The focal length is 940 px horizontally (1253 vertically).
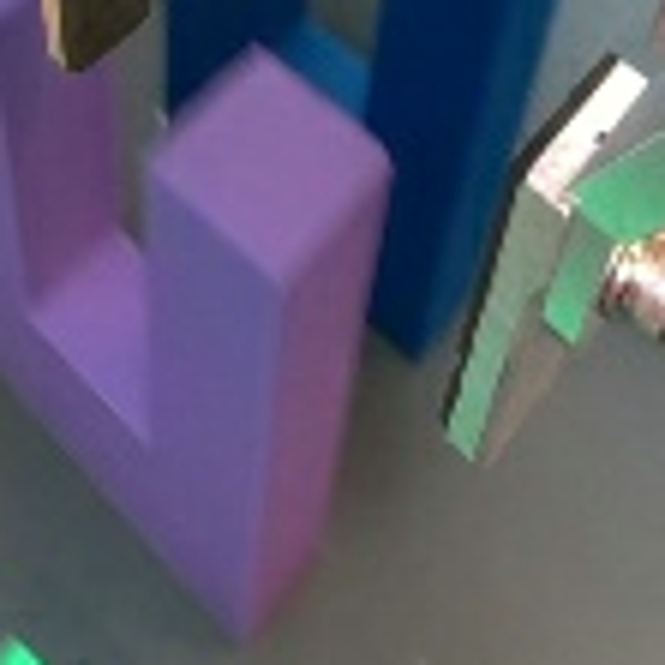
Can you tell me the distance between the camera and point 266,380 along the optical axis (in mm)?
160

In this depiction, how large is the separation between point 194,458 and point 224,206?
0.179ft

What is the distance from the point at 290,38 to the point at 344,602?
12.1cm

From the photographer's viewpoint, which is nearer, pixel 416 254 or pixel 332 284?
pixel 332 284

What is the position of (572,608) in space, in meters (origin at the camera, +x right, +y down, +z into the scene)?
(0.059, 0.052, 0.240)

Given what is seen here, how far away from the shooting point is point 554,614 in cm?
23.9

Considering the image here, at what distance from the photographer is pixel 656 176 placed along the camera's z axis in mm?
103

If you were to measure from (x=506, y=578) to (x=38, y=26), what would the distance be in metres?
0.149

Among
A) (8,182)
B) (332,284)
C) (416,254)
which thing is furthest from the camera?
(416,254)

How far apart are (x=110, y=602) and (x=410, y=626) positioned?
0.240ft

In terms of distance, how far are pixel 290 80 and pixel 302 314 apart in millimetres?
33

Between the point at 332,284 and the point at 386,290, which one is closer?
the point at 332,284

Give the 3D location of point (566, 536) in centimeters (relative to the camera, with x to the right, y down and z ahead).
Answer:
(5.9, 4.0, 25.0)

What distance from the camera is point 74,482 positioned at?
23.6 cm

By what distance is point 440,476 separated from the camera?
0.829ft

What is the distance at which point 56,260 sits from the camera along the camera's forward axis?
0.215 meters

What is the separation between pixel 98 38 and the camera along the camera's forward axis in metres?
0.142

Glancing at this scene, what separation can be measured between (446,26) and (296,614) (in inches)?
4.25

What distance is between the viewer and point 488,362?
12.9cm

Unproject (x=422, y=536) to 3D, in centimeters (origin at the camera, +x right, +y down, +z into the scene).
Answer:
(2.2, 3.9, 24.3)

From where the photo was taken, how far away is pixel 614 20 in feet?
0.954

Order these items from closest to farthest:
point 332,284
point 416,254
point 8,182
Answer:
point 332,284 → point 8,182 → point 416,254
